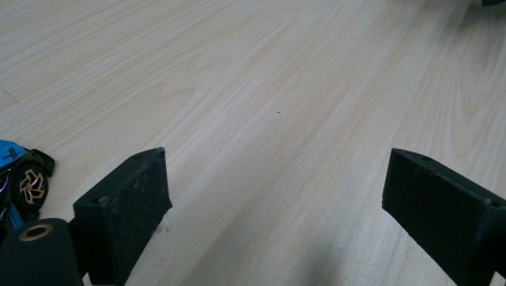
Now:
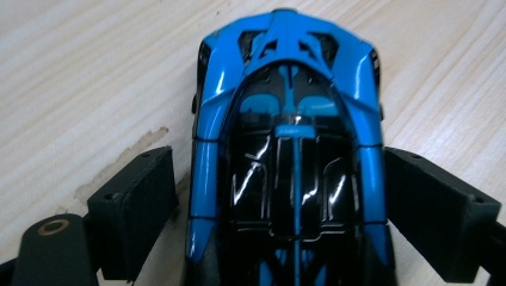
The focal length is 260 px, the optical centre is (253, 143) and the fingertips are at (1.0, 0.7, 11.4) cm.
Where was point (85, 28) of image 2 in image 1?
out of view
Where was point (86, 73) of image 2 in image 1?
out of view
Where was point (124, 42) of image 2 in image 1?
out of view
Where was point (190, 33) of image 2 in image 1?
out of view
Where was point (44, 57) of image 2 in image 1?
out of view
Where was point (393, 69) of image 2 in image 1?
[92, 167]
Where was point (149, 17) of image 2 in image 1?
out of view
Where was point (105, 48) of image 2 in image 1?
out of view
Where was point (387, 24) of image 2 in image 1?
[98, 131]
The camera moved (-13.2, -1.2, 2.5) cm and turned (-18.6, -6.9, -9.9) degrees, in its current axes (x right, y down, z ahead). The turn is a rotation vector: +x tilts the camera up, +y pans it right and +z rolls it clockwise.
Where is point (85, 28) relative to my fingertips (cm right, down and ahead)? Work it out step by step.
Match in image 1: out of view, so can't triangulate
Estimated depth ≈ 12.8 cm
Right of the camera ≈ -8.4 cm
Down from the camera ≈ -5.8 cm
From the fingertips = (right, down, depth) − fingertips = (-8.4, -5.8, 12.8) − (1.0, 0.7, 11.4) = (-9.4, -6.5, 1.4) cm
Would the fingertips close on that exact spot? no
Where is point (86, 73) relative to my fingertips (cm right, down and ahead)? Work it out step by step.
Match in image 1: out of view, so can't triangulate
Estimated depth ≈ 12.1 cm
Right of the camera = (x − centre x) × depth / focal length = (86 − 253) × 12.1 / 260 = -7.8 cm
Down from the camera = (y − centre y) × depth / focal length = (73 − 143) × 12.1 / 260 = -3.3 cm
From the fingertips = (right, down, depth) − fingertips = (-7.8, -3.3, 12.1) − (1.0, 0.7, 11.4) = (-8.8, -4.0, 0.7) cm
Would the fingertips close on that exact spot? no
